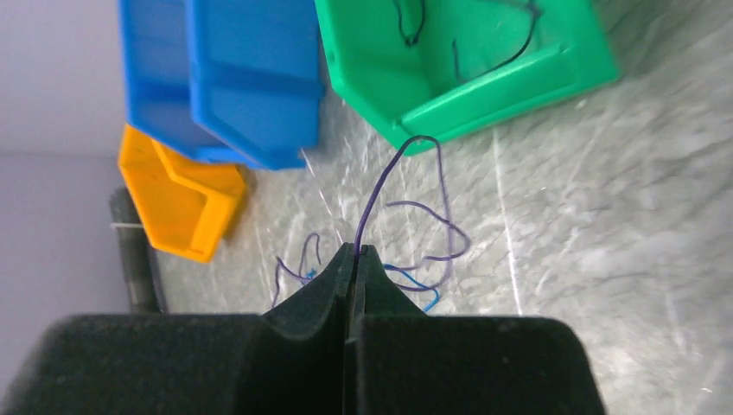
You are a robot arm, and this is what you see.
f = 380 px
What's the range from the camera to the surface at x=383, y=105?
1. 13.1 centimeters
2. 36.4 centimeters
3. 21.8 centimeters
3.
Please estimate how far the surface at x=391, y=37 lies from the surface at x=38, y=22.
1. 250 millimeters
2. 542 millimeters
2.
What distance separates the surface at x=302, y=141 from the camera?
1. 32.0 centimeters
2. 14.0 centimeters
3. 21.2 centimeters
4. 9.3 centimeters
1.
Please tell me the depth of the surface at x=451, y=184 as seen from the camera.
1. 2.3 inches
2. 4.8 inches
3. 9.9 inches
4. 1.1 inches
3.
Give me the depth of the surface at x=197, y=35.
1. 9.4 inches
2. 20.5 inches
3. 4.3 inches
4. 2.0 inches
1.
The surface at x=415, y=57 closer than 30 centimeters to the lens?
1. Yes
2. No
1.
